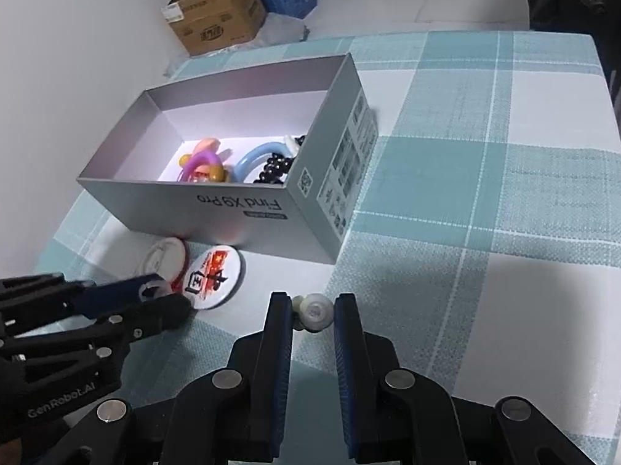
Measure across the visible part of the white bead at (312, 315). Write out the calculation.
Physical size ≈ 1.3 cm
Edges: (312, 293), (312, 333)
Size in pixels = 333 - 293 = 40 px
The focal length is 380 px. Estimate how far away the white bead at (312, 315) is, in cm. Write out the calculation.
Depth = focal length × physical size / size in pixels = 380 × 1.3 / 40 = 12.3 cm
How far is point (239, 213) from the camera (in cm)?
17.6
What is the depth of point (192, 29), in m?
1.078
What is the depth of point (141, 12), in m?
1.033
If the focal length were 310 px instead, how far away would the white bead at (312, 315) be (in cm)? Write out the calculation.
Depth = focal length × physical size / size in pixels = 310 × 1.3 / 40 = 10.1 cm
